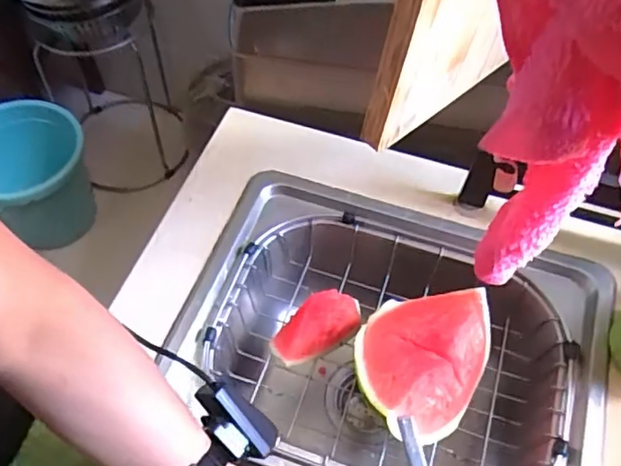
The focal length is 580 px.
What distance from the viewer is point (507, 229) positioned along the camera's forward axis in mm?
225

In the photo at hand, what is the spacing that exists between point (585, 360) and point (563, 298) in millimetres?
70

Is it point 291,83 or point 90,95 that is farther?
point 90,95

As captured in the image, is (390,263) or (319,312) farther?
(390,263)

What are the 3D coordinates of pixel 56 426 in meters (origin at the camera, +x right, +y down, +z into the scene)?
(-0.170, 0.130, 0.377)

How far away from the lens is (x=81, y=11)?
134.4cm

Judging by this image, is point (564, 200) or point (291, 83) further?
point (291, 83)

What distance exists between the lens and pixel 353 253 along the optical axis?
69.2 centimetres

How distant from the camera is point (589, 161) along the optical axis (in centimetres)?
18.4

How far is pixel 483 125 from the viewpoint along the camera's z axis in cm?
77.3

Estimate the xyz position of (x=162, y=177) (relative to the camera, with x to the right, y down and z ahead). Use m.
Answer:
(-0.459, -0.168, 1.807)

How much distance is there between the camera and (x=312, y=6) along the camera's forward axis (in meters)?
0.670

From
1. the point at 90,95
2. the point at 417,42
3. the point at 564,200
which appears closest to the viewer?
the point at 564,200

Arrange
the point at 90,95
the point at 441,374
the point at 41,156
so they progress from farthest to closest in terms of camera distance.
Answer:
the point at 90,95, the point at 41,156, the point at 441,374

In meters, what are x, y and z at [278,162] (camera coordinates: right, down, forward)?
(-0.040, -0.086, 0.725)

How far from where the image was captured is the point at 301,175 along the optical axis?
28.05 inches

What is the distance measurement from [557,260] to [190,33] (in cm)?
128.1

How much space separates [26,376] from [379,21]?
1.683 feet

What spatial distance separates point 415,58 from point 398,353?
0.292m

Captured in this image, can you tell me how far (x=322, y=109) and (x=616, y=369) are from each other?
0.453m

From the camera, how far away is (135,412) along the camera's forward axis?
37.7cm

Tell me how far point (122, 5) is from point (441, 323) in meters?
1.122

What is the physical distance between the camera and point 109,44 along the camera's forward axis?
1450mm
